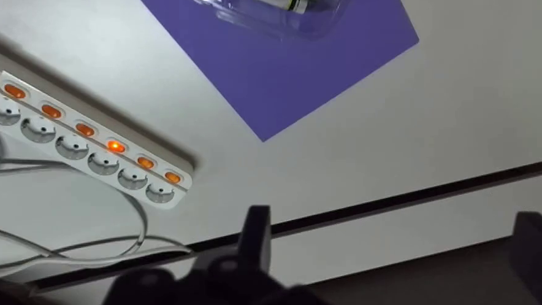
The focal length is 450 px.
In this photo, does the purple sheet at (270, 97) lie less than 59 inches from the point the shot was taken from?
Yes
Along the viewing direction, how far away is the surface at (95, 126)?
23.1 inches
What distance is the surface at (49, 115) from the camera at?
22.5 inches
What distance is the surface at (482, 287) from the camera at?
30.7 inches
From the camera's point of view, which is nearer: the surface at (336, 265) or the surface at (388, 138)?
The surface at (388, 138)
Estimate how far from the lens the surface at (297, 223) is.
30.4 inches
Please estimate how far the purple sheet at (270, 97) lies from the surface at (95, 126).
8.9 inches
